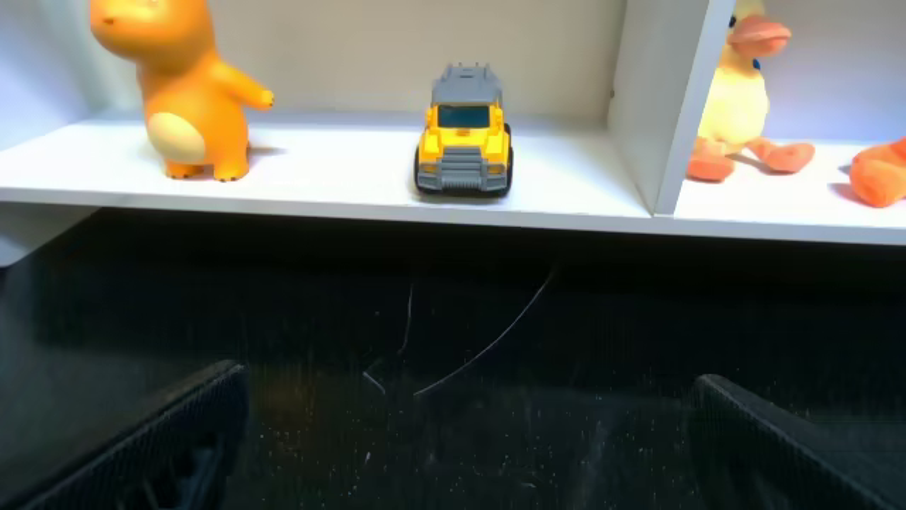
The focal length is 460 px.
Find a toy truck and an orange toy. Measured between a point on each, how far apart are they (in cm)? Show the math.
Toy truck: pixel (463, 155), depth ≈ 27.5 cm
Orange toy: pixel (879, 163), depth ≈ 27.7 cm
Difference across the image ≈ 25.4 cm
Depth difference = 27.7 - 27.5 = 0.2 cm
Straight-line distance = √(difference across the image² + depth difference²) = √(25.4² + 0.2²) = 25.4 cm
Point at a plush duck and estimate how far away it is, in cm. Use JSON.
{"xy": [738, 105], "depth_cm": 31.7}
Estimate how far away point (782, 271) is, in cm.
38.2
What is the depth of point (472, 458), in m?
0.247
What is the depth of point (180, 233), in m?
0.451
